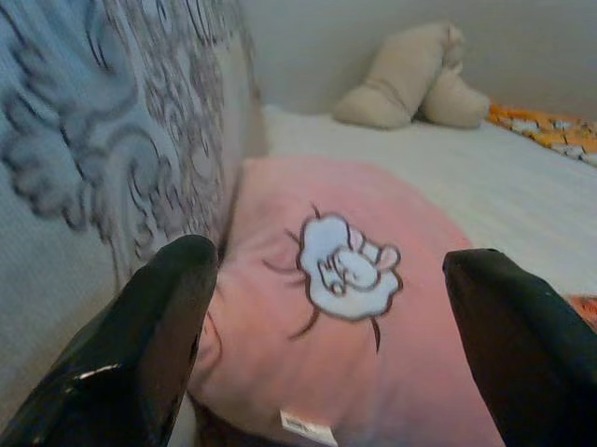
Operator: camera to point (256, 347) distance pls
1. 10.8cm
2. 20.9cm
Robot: 2
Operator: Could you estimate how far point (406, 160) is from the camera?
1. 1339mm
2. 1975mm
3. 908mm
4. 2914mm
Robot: 3
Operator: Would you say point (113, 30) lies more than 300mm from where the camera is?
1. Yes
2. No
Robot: 2
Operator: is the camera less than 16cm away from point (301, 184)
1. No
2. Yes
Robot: 1
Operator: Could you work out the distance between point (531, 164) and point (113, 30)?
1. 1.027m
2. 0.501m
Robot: 1
